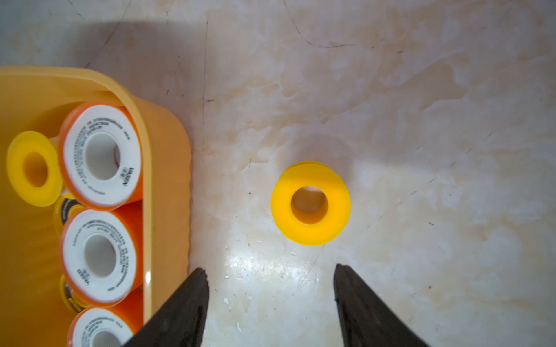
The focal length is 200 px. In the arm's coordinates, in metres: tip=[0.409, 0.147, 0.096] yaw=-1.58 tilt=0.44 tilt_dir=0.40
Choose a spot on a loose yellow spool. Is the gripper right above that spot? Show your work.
Loose yellow spool: pixel (310, 204)
Where the gripper would land: (287, 233)
Offset right in the image ≈ 0.018 m
Offset up in the image ≈ 0.017 m
Image right, in the arm's axes = (cos(yaw), sin(yaw)) = (cos(-1.58), sin(-1.58)) = (-0.009, -1.000)
Image up, in the arm's axes = (-sin(yaw), cos(yaw)) = (1.000, -0.009)
Move = offset right * image right + offset up * image up = 0.018 * (-0.009, -1.000) + 0.017 * (1.000, -0.009) = (0.017, -0.018) m
New position = tip + move = (0.409, 0.147) + (0.017, -0.018) = (0.426, 0.129) m
Length of the move = sqrt(0.017^2 + (-0.018)^2) = 0.025 m
Lined up (within 0.02 m)? 0.025 >= 0.02, so no
